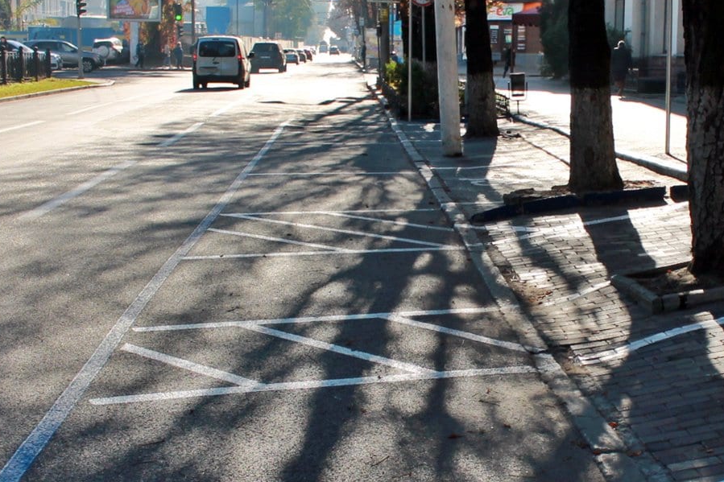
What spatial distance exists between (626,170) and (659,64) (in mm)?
23806

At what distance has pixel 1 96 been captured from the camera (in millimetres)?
36696

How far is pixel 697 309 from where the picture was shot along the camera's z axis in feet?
26.0

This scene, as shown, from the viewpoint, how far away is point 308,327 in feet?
26.6

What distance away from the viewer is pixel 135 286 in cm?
947

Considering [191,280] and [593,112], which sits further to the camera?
[593,112]

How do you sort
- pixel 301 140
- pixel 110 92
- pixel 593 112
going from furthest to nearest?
pixel 110 92 → pixel 301 140 → pixel 593 112

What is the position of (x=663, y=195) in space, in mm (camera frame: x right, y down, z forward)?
(2987, -452, 12727)

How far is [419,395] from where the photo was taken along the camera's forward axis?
6646 millimetres

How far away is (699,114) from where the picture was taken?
329 inches

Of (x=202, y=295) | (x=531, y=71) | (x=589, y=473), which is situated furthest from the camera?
(x=531, y=71)

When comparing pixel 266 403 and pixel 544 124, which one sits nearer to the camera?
pixel 266 403

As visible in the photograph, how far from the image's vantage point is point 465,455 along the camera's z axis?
5.67 m

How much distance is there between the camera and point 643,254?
9951 millimetres

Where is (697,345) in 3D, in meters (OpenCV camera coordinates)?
(1.88, 0.59, 7.17)

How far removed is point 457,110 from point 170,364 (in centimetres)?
1130

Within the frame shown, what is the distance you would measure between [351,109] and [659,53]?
11.2m

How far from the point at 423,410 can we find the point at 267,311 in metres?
2.45

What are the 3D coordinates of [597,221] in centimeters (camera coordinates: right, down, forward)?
(214, -18, 1176)

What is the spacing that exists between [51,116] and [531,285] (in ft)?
69.3

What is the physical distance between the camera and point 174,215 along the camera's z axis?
13018 millimetres

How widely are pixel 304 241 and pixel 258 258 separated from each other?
883mm

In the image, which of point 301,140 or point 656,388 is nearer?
point 656,388
